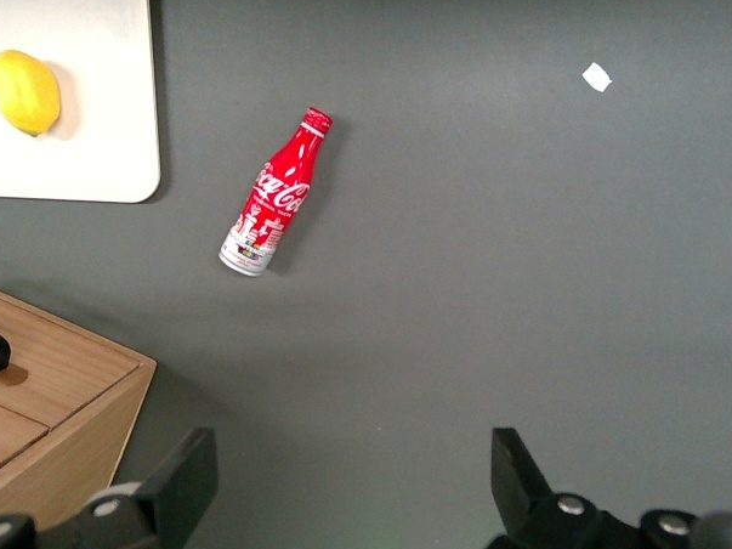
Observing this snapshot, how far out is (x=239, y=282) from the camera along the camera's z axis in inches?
21.71

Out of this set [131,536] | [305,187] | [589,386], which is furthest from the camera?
[589,386]

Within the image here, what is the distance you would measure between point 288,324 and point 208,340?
0.101 metres

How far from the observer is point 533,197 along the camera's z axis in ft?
1.678

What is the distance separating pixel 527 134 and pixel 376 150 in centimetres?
16.3

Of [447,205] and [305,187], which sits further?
[447,205]

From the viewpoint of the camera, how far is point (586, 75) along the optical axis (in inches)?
18.96

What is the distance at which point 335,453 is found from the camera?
0.593 m

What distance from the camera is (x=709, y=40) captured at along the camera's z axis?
46.8 cm

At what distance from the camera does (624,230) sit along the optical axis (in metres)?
0.513

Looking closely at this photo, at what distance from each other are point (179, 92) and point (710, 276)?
0.628 metres

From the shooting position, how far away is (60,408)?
1.453 feet

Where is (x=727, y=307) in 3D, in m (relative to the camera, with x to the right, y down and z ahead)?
(0.419, 0.039, 0.525)

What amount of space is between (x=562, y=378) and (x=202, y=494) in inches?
20.23

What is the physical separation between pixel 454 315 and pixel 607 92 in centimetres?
29.0

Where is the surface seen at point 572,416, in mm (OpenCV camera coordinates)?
(254, 174, 565)

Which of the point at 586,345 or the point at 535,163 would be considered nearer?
the point at 535,163

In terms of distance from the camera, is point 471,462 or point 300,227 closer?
point 300,227

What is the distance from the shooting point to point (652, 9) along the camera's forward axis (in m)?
0.465

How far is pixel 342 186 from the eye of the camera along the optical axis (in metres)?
0.521

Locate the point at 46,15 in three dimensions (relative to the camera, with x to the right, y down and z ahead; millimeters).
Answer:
(-336, -273, 499)

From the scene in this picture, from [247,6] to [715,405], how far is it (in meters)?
0.705

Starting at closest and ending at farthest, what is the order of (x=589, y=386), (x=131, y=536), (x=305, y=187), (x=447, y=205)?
(x=131, y=536) → (x=305, y=187) → (x=447, y=205) → (x=589, y=386)
